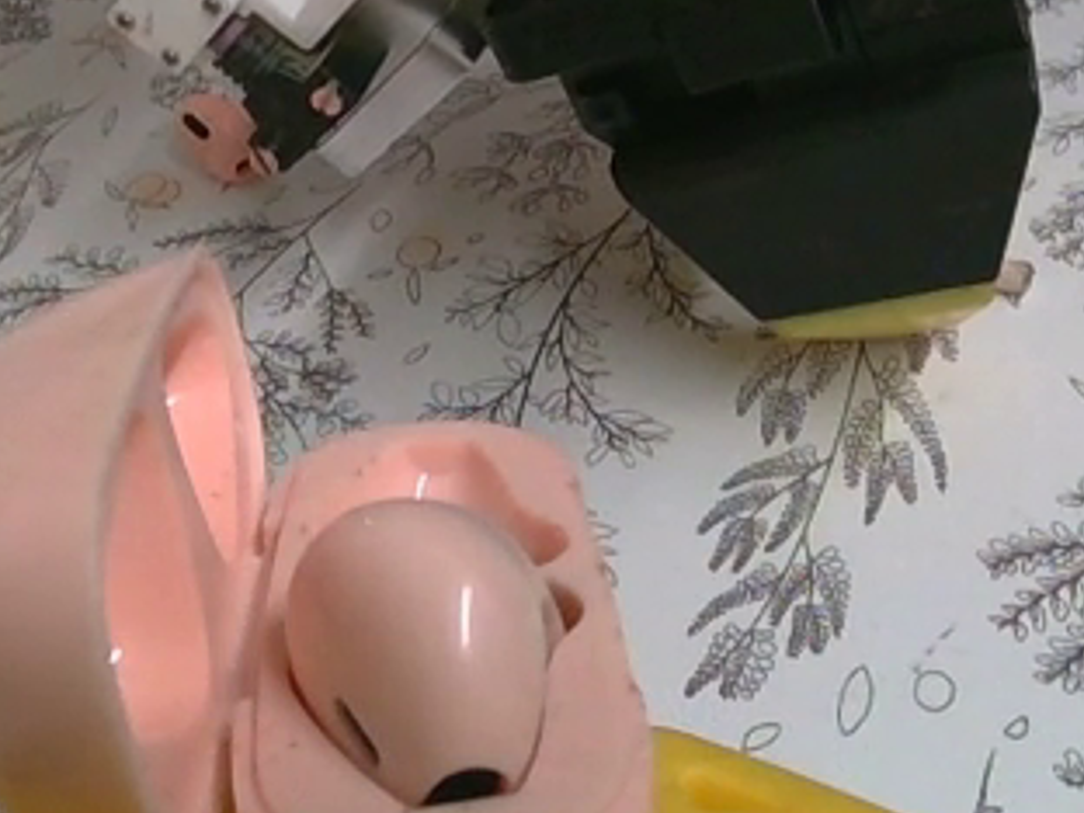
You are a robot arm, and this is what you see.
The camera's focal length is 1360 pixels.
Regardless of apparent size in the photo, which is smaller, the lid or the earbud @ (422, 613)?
earbud
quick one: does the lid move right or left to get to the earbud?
right
